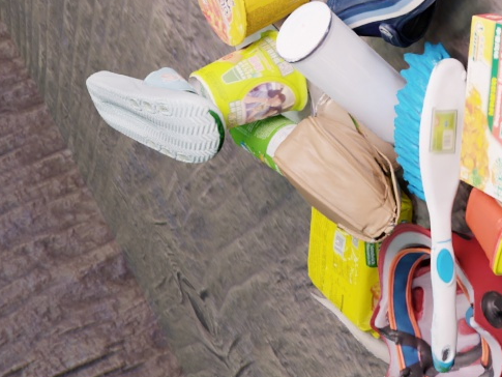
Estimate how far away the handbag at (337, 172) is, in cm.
101.2
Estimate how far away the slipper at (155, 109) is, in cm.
119.2
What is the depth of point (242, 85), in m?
1.149
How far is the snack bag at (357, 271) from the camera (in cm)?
126.2
